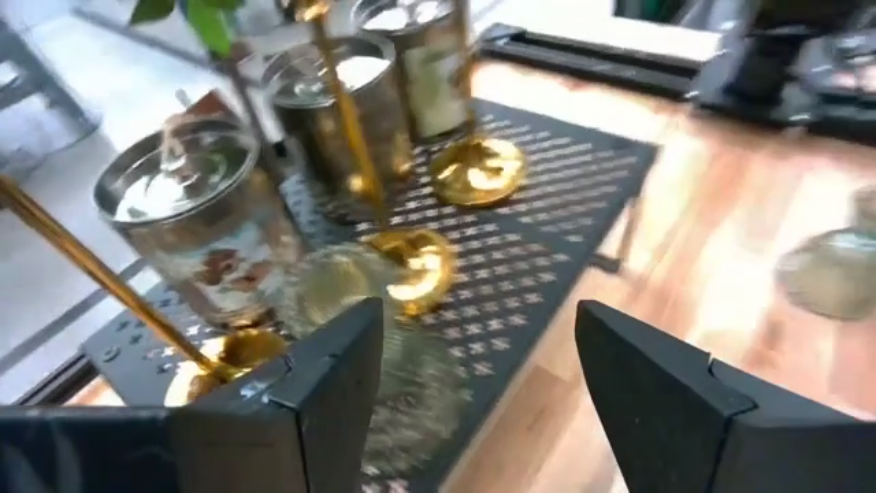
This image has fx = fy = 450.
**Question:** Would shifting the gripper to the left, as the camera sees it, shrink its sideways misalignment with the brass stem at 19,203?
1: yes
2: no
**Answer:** 1: yes

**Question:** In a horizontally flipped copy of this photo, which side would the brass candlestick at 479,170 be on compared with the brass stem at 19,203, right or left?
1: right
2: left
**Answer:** 2: left

